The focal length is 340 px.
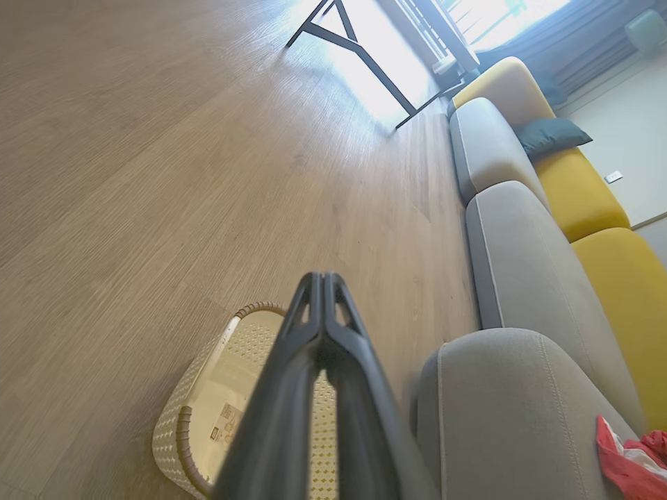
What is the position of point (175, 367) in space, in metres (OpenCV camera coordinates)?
(-0.231, 0.171, 0.497)

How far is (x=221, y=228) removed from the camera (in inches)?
26.38

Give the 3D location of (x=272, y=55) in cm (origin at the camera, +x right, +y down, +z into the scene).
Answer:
(-20.9, -66.6, 113.0)

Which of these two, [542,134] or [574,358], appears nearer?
[574,358]

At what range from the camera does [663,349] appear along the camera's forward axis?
1.259 meters

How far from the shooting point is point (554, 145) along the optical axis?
2330 mm

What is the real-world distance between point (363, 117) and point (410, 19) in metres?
2.113

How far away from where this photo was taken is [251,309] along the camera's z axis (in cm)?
44.8

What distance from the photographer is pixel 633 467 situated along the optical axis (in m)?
0.482

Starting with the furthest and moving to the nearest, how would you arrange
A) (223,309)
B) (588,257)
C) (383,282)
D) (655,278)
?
(588,257)
(655,278)
(383,282)
(223,309)

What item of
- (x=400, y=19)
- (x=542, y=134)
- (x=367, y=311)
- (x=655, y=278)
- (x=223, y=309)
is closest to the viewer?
(x=223, y=309)

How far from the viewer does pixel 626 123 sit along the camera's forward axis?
246.9cm

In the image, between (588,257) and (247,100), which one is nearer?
(247,100)

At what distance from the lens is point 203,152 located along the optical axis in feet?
2.385

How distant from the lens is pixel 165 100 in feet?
2.332

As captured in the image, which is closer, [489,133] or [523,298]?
[523,298]

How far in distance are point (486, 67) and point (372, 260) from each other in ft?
10.115

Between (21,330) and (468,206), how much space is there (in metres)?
1.807

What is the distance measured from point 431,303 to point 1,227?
3.498 feet

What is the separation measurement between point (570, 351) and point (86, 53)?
1422 mm

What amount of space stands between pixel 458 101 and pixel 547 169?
2.995ft

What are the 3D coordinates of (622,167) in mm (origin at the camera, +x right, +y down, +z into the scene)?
(1989, -567, 2267)

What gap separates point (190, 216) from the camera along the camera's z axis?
2.077 ft
